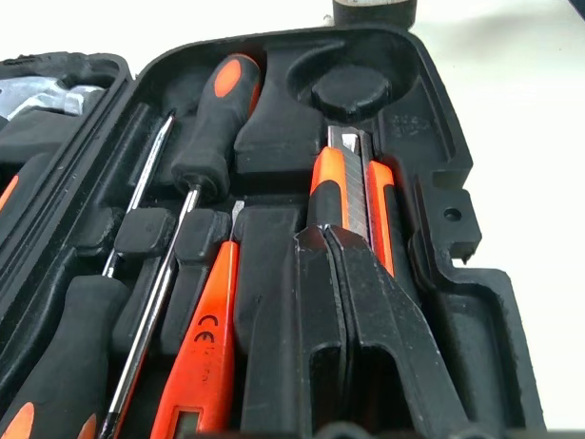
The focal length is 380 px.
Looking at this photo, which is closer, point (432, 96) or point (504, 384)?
point (504, 384)

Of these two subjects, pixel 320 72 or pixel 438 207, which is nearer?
pixel 438 207

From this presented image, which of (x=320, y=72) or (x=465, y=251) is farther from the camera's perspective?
(x=320, y=72)

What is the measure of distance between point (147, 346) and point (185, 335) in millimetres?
13

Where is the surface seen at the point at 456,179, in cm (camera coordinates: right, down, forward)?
(5.3, -1.3, 12.1)

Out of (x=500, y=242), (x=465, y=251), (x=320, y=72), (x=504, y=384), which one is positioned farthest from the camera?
(x=320, y=72)

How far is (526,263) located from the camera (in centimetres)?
12.6

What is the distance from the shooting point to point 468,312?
0.320 ft

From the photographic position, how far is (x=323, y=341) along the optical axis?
56mm

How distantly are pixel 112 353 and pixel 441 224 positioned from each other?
4.13 inches

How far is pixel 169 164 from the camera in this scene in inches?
6.32

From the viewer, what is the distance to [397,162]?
135 millimetres

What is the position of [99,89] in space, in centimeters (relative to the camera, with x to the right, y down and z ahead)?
(-9.8, -6.6, 18.9)

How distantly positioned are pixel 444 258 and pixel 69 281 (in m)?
0.12

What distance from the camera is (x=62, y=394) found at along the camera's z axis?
0.10 meters

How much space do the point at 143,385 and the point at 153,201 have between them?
0.07 metres

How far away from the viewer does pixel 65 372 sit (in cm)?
10.2

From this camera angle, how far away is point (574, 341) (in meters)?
0.11

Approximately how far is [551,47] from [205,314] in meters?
0.22

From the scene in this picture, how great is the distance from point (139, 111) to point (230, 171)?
0.209ft

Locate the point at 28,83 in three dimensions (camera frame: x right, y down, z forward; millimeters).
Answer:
(-141, -73, 198)

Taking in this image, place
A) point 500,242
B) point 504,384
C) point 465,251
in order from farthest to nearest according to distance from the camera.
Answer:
point 500,242
point 465,251
point 504,384

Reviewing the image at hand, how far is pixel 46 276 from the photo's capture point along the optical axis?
123 millimetres
